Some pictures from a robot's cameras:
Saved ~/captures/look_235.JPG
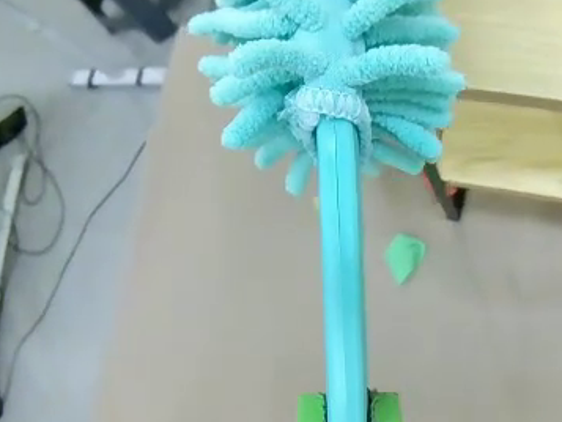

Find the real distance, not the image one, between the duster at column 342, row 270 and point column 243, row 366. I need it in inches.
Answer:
20.4
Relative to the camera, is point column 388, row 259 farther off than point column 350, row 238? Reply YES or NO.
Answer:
YES
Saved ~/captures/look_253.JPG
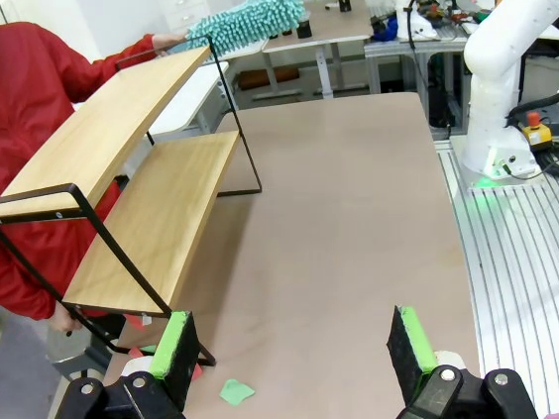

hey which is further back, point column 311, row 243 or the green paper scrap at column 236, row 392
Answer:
point column 311, row 243
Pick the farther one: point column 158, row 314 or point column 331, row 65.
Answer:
point column 331, row 65
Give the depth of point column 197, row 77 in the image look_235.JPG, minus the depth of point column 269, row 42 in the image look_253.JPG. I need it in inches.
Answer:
-49.6
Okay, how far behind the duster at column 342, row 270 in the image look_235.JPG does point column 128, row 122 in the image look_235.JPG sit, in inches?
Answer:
68.7
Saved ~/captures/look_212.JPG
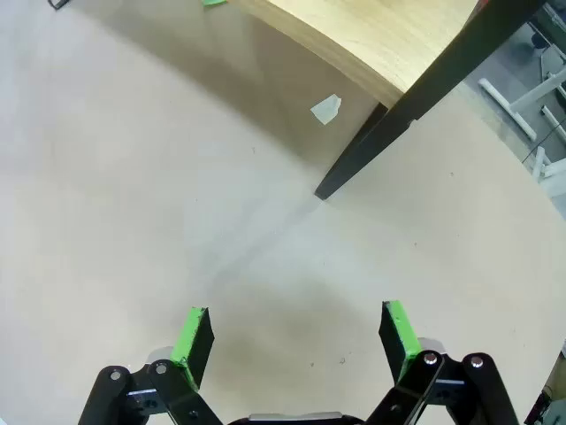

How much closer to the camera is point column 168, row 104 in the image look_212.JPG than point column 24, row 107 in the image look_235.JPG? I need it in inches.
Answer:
72.3
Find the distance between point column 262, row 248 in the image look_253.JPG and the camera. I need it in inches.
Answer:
26.5
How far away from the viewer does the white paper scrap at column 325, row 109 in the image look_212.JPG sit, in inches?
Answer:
11.1
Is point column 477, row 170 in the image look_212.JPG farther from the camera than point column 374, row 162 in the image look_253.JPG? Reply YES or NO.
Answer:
NO
